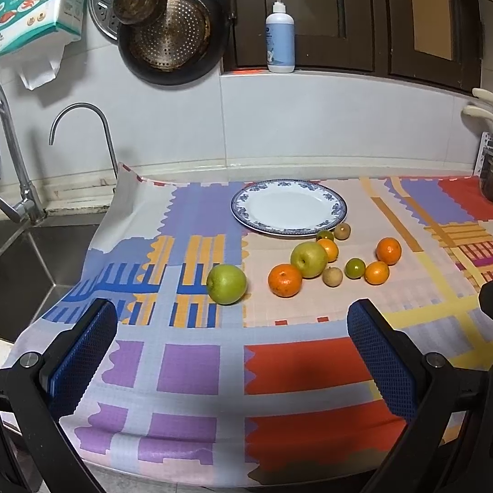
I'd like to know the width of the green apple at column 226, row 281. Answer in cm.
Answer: About 4.8 centimetres.
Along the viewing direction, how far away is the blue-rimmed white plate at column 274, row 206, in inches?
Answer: That's 21.0 inches.
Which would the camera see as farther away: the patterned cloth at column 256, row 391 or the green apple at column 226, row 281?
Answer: Looks like the green apple.
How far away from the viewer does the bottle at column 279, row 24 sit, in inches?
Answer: 17.9 inches or so.
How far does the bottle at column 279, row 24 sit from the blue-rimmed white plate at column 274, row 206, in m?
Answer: roughly 0.377 metres
